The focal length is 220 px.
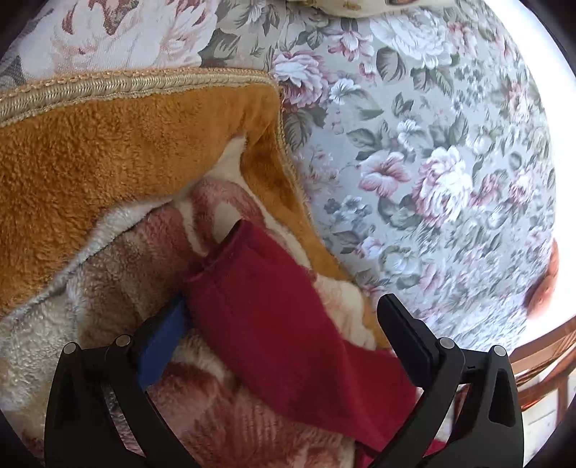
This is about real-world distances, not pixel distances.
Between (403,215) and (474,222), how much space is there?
162 mm

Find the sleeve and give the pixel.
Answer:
[288,317]

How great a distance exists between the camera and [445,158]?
8.92 inches

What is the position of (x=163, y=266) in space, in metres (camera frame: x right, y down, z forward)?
(-0.056, 0.014, 0.092)

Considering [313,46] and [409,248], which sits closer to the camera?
[313,46]

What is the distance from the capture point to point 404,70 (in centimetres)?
17.8

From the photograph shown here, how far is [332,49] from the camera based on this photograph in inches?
6.60

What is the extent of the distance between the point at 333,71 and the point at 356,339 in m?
0.316

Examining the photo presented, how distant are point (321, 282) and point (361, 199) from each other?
4.36 inches

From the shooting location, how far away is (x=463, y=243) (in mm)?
280

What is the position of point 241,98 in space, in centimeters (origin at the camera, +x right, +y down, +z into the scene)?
(-3.0, -9.4, 13.1)

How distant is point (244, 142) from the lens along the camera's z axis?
0.169 m

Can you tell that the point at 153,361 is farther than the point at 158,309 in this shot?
No

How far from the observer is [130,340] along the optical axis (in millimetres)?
63

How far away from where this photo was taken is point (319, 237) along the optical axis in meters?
0.276

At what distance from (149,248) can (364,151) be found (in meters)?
0.222

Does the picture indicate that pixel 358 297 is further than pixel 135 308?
Yes

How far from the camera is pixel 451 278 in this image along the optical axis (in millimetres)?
302
